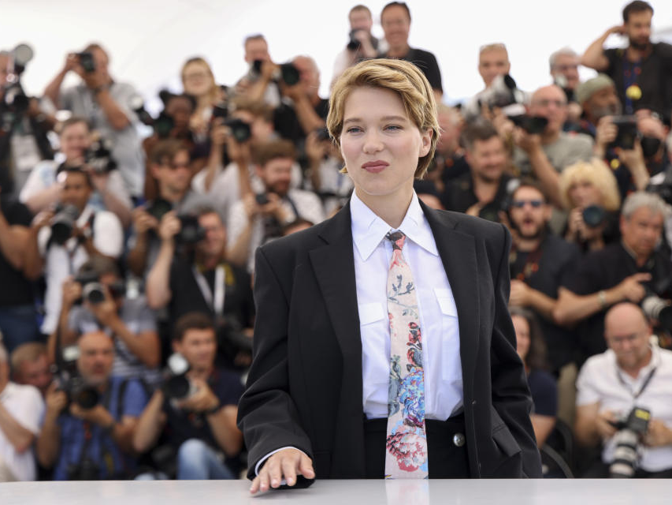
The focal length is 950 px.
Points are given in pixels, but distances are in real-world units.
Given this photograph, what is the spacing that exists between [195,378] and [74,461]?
1.88ft

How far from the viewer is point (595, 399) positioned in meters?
3.41

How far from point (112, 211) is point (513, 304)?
5.83 feet

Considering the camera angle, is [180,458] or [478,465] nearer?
[478,465]

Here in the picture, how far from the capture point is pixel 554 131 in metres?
3.90

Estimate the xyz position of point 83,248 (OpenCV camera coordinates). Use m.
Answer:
(-1.05, -0.02, 3.95)

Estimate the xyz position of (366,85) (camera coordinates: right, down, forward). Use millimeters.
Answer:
(42, -226, 1285)

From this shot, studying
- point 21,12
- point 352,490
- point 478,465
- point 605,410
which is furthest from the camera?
point 21,12

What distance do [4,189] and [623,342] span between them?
2.76m

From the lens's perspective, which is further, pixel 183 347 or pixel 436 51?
pixel 436 51

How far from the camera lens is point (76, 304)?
12.6 ft

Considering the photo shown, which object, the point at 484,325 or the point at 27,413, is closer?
the point at 484,325

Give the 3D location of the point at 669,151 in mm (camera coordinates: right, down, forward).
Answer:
(1270, -386, 3602)

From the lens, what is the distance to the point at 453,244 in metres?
1.33

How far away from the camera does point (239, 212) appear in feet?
13.0

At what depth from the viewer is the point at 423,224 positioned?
136 cm

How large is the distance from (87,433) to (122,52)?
2.71 m

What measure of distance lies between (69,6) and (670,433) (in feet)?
14.0

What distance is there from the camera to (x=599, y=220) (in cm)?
356

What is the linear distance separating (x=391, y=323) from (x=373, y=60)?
1.22 feet

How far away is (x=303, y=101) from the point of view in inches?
168

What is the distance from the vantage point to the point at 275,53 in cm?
485

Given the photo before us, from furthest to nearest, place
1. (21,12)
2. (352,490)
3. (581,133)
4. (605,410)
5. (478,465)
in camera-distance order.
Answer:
(21,12), (581,133), (605,410), (478,465), (352,490)
